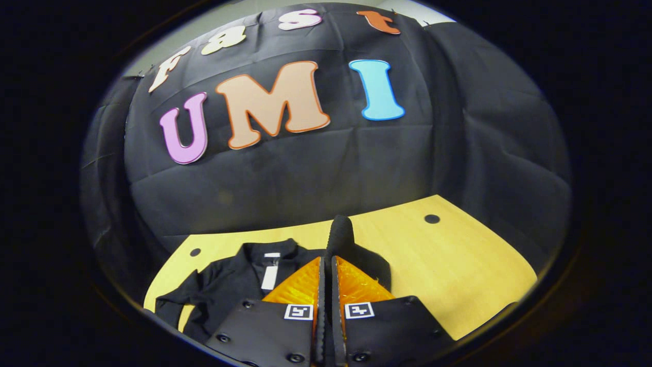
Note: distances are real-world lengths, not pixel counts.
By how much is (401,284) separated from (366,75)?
692 millimetres

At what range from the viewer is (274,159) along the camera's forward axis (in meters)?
0.534

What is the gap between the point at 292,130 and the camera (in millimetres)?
513

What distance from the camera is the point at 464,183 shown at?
0.664 m

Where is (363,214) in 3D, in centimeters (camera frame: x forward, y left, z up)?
(56.9, -13.0, -12.1)

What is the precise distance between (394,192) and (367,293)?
58.0cm

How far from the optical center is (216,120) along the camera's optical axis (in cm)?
47.1

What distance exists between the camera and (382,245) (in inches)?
15.53

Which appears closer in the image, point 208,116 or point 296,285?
point 296,285

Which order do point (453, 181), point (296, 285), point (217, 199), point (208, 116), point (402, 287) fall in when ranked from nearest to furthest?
1. point (296, 285)
2. point (402, 287)
3. point (208, 116)
4. point (217, 199)
5. point (453, 181)

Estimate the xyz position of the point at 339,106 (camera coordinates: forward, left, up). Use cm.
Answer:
(50.5, -4.6, 28.7)

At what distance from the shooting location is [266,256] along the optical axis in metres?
0.399

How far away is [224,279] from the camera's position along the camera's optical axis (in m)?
0.298

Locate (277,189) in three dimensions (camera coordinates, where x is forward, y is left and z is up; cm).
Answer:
(56.3, 16.6, -2.1)

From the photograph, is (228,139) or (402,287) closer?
(402,287)

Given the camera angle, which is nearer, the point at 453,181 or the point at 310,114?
the point at 310,114

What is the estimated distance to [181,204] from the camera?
532 mm

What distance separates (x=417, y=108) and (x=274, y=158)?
1.845 ft

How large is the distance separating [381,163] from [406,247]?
331 millimetres

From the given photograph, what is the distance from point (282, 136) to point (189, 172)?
0.413 metres

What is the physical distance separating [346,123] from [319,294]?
1.771 feet

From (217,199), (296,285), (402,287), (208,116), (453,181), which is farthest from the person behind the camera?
(453,181)

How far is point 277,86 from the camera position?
0.458m
